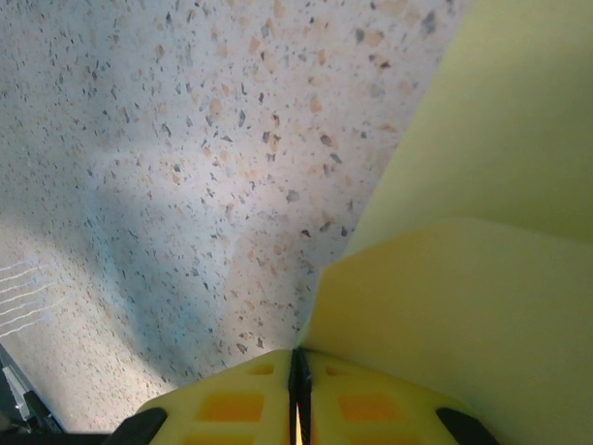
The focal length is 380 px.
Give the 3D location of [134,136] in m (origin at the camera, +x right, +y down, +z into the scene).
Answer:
(-0.050, -0.026, 0.116)

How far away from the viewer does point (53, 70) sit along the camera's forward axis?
0.143 metres

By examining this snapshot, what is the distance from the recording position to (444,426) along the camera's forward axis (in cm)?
5.7

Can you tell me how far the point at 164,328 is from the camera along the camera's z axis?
0.144 metres

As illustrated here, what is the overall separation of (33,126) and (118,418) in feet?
0.578

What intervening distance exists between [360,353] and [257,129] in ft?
0.168

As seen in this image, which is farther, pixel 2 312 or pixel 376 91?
pixel 2 312

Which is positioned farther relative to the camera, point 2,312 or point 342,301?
point 2,312

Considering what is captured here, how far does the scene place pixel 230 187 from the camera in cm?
9.3

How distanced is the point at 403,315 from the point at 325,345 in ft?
0.073

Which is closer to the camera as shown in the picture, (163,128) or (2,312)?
(163,128)

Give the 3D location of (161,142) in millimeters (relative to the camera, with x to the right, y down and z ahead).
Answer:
(-38, -23, 107)

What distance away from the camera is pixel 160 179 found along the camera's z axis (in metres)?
0.114

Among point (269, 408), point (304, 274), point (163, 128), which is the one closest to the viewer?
point (269, 408)

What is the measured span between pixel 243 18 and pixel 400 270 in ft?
0.186

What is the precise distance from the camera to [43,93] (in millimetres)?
156

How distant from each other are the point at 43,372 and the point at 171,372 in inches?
12.56

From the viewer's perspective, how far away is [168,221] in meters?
0.118

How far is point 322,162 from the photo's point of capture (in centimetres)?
7.2

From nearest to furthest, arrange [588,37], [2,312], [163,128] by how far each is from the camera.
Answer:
1. [588,37]
2. [163,128]
3. [2,312]

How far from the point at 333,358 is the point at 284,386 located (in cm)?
1.6

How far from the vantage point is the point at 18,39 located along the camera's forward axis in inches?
6.15

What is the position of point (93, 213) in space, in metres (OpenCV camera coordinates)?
(-0.085, -0.004, 0.158)
